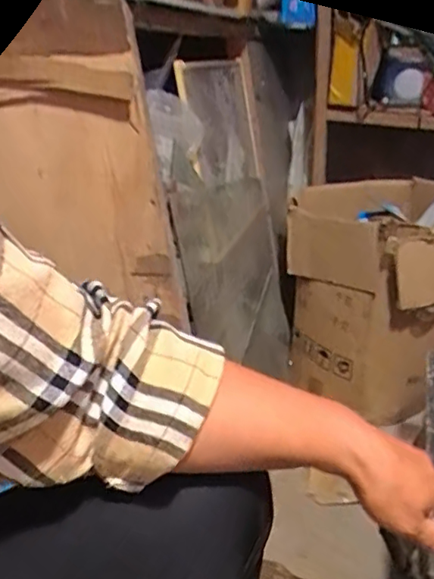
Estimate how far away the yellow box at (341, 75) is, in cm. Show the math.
Opposite edges: (346, 38), (341, 106)
True span ≈ 16.5 cm
Span in pixels = √((346 − 341)² + (106 − 38)²) = 68 px
Focal length ≈ 570 px
Depth = focal length × true span / span in pixels = 570 × 16.5 / 68 = 138.3 cm
